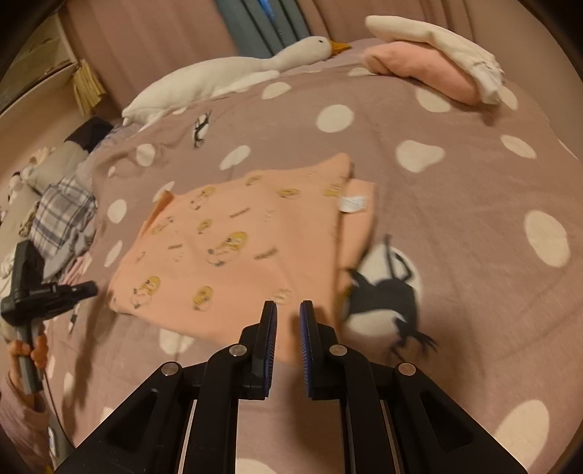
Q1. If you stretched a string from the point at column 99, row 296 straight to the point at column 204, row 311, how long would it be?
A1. Best guess: 10.6 inches.

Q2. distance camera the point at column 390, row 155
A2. Roughly 9.6 inches.

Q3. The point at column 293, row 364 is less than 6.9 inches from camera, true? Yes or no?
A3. Yes.

